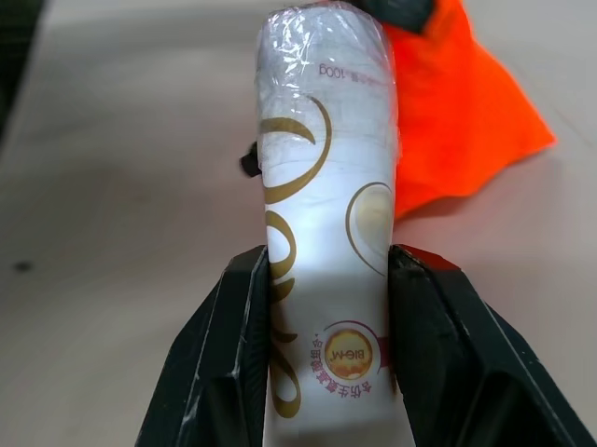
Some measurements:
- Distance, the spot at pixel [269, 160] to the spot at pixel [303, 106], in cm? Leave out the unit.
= 1.5
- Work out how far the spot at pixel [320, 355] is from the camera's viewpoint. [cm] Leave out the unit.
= 7.6
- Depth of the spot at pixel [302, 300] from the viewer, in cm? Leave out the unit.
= 7.9
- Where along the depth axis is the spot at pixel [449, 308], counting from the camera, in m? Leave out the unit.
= 0.064
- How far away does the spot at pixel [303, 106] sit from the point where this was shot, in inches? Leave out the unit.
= 3.4
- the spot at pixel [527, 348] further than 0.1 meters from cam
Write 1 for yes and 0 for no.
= 0
